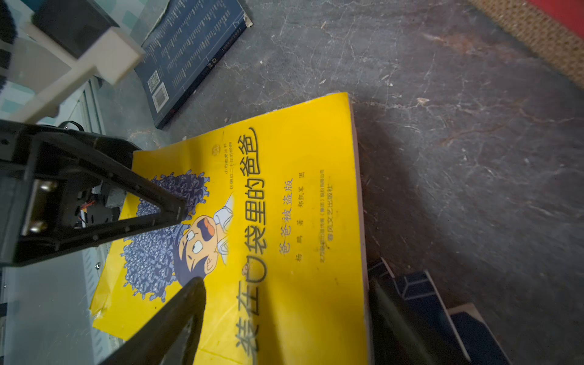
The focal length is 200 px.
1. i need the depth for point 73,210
It's 121 millimetres away.
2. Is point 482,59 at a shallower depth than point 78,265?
yes
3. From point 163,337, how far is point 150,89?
Estimated: 340 millimetres.
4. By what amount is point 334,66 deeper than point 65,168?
Roughly 64 millimetres.
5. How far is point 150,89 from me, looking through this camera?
Somewhere near 308 millimetres.
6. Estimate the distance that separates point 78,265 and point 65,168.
358 millimetres or so.
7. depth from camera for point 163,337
66 millimetres from the camera.
